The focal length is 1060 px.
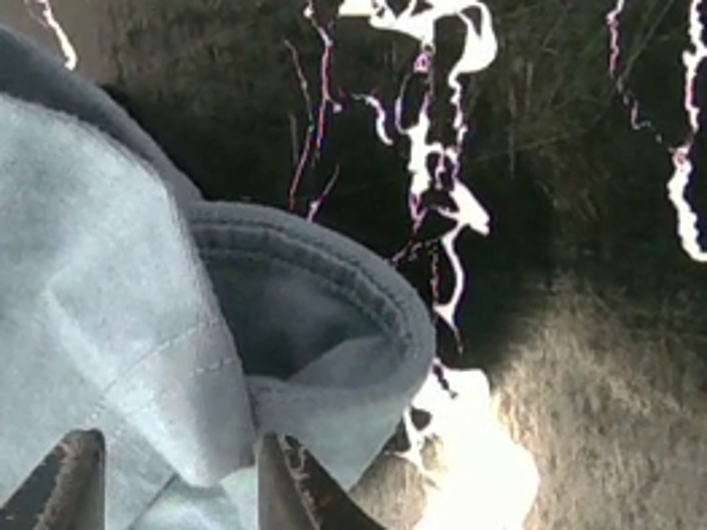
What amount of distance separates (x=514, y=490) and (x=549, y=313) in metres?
0.034

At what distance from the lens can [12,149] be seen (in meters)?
0.152

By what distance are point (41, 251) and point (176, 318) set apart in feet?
0.084

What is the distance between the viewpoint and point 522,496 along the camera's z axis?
198 millimetres

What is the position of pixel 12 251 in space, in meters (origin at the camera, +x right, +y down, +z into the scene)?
(-0.056, -0.002, 0.166)

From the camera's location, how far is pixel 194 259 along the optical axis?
0.522 ft

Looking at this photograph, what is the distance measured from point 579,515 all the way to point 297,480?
8.8 centimetres

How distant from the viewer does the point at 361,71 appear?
0.654 feet

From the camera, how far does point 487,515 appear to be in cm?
20.2

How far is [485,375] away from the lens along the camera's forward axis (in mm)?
197

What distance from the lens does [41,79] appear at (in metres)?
0.170

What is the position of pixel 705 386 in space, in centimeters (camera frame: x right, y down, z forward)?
(5.6, 2.0, 17.9)

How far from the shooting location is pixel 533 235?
188 mm

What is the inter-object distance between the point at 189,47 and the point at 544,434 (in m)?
0.104

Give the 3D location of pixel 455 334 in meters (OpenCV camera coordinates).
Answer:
(0.018, 0.013, 0.199)

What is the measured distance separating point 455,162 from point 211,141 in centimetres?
5.4

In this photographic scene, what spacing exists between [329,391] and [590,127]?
61mm

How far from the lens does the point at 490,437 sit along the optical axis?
0.652 ft
